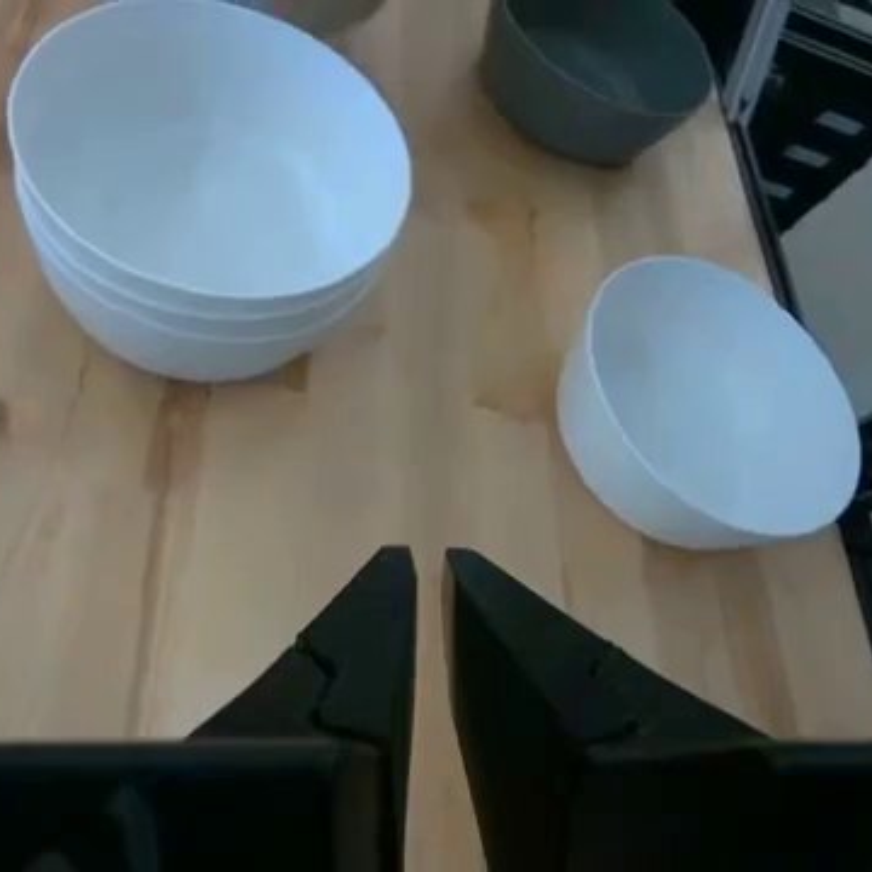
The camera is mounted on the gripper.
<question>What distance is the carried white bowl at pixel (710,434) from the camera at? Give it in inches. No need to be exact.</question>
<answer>About 17 in</answer>
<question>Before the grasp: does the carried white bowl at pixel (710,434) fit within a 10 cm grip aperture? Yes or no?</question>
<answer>No</answer>
